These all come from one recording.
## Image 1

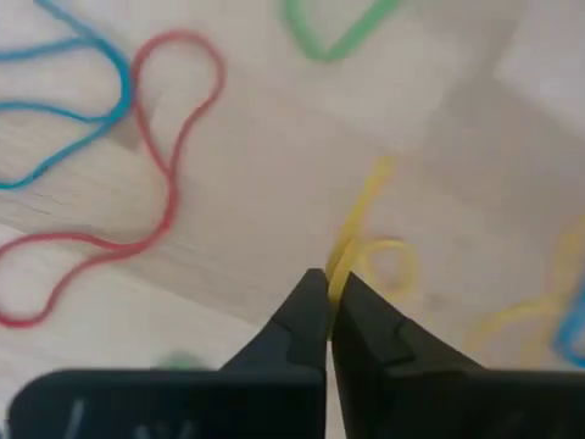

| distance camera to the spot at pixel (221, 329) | 6.7 inches |
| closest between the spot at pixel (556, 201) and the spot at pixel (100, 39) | the spot at pixel (100, 39) |
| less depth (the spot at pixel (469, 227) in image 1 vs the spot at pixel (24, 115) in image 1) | the spot at pixel (24, 115) in image 1 |
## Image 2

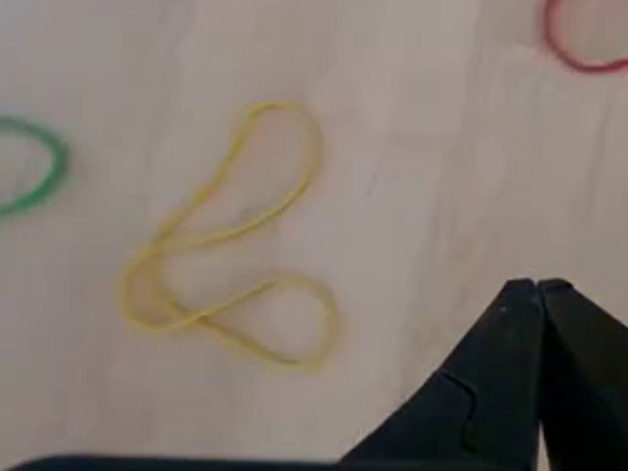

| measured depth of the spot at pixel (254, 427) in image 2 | 9.3 inches |
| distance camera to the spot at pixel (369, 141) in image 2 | 8.8 inches |
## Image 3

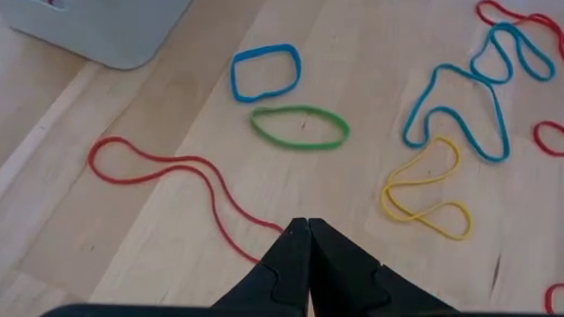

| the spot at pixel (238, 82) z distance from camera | 10.8 inches |
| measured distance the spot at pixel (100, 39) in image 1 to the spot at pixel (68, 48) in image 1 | 0.4 inches |
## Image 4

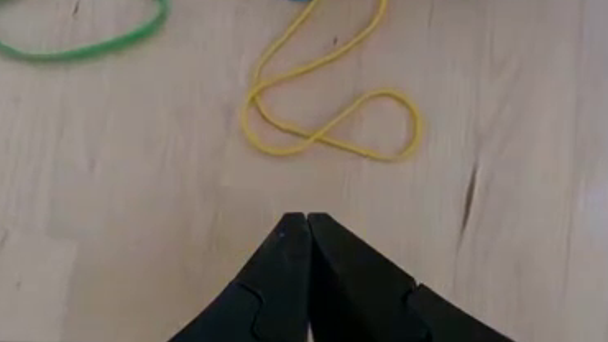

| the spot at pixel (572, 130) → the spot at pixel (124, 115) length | 7.1 inches |
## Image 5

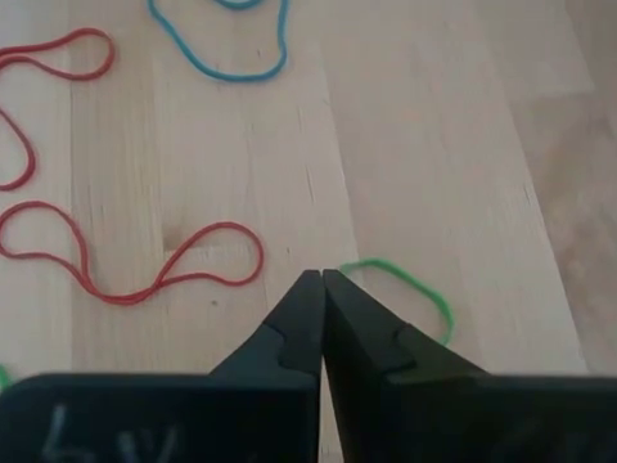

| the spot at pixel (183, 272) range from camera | 7.8 inches |
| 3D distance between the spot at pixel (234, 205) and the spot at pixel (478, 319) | 5.0 inches |
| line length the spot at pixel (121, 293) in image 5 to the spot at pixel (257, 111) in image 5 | 4.6 inches |
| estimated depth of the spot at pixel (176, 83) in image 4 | 7.7 inches |
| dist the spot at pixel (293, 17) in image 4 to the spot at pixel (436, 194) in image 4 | 3.5 inches |
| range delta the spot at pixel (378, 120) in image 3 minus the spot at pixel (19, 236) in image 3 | 3.3 inches |
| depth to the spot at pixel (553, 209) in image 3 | 10.9 inches |
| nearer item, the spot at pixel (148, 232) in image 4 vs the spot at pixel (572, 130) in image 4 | the spot at pixel (148, 232) in image 4 |
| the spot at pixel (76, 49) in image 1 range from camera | 5.4 inches |
